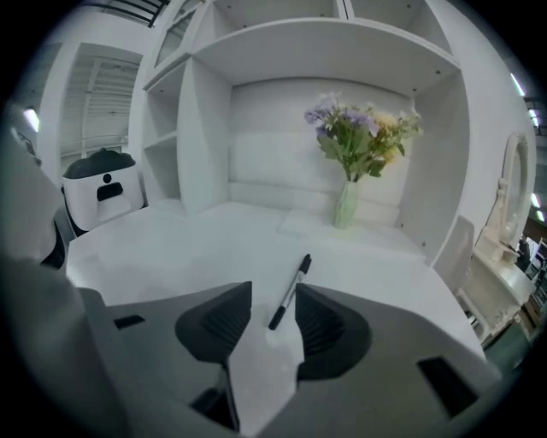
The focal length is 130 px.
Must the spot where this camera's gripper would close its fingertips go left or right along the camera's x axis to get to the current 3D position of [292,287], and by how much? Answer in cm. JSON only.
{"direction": "right", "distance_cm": 3.3}

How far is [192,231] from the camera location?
289 mm

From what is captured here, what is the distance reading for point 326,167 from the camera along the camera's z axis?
1.354 ft

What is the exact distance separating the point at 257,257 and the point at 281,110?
489mm

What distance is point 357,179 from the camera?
285mm

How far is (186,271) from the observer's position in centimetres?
17.8

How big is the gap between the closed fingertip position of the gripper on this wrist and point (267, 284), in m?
0.082

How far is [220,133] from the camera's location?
40.6cm

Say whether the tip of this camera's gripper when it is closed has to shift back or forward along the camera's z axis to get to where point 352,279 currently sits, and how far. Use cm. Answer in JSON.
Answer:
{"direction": "forward", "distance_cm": 8.1}

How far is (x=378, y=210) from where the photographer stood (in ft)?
1.289

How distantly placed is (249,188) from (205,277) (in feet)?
1.322

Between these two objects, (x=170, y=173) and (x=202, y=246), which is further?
(x=170, y=173)

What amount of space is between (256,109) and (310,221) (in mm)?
462

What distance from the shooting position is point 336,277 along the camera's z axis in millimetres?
192

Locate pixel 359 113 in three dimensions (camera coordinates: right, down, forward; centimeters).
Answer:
(17.1, -21.4, 18.6)

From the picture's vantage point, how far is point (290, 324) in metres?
0.124

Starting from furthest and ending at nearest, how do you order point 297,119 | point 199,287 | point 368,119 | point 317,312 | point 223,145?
point 223,145, point 297,119, point 368,119, point 199,287, point 317,312

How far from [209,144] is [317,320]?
0.511 meters

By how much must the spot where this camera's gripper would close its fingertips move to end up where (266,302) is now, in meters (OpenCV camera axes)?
(-0.004, 0.055, 0.043)

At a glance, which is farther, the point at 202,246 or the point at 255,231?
the point at 255,231

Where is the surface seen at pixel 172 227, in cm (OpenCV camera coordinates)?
(-27.5, 2.3, 29.2)

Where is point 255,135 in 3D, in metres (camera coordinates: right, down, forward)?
(-0.074, -0.323, 0.440)

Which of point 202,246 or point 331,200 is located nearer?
point 202,246

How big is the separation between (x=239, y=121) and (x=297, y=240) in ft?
1.656

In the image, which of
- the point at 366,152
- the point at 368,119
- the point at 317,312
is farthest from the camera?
the point at 366,152

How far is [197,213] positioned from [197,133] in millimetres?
256

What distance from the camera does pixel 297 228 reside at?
0.328m
